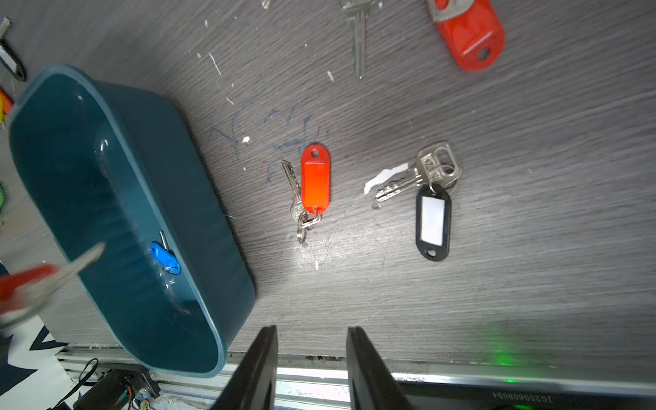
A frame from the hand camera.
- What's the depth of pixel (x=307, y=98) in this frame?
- It's about 6.4 in away.
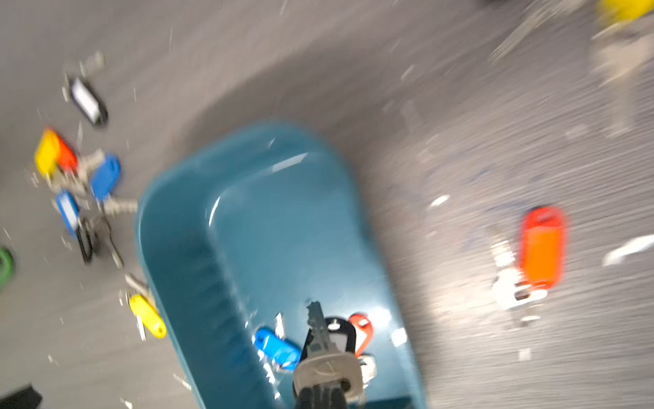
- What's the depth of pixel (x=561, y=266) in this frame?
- It's about 7.5 in away.
